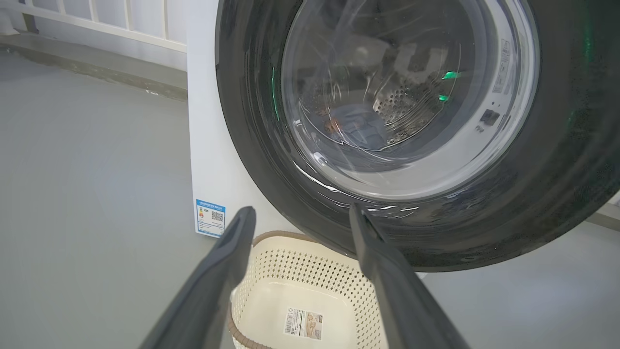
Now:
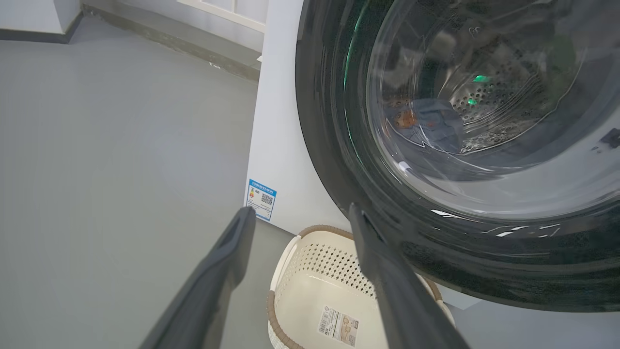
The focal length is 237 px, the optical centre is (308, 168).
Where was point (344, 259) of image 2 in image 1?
[300, 259]
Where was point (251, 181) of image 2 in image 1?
[198, 201]
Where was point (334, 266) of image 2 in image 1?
[293, 268]
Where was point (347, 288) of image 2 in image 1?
[308, 287]
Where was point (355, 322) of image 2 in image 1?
[319, 316]
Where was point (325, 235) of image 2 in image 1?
[278, 240]
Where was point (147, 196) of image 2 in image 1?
[91, 235]
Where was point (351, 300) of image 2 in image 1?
[314, 297]
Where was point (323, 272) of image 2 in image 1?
[283, 276]
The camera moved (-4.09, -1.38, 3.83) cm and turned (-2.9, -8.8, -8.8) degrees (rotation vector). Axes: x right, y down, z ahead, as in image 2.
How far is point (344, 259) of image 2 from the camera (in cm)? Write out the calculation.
In image 1: (300, 259)
Lens distortion: small
Corrected for the turn = (300, 259) rotated by (2.9, 8.8, 8.8) degrees = (323, 246)
Parallax in x = 323 - 344 = -21 px
Pixels from centre = 323 - 308 = 15 px
Depth = (focal length * move right - pixels from centre * move ahead) / parallax = (237 * (-4.09) - 15 * 3.83) / (-21) = (-969.33 - 57.45) / (-21) = -1026.78 / (-21) = 48.9 cm
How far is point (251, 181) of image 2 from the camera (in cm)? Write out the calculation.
In image 1: (198, 201)
Lens distortion: small
Corrected for the turn = (198, 201) rotated by (2.9, 8.8, 8.8) degrees = (237, 174)
Parallax in x = 237 - 251 = -14 px
Pixels from centre = 237 - 308 = -71 px
Depth = (focal length * move right - pixels from centre * move ahead) / parallax = (237 * (-4.09) - (-71) * 3.83) / (-14) = (-969.33 - (-271.93)) / (-14) = -697.4 / (-14) = 49.8 cm
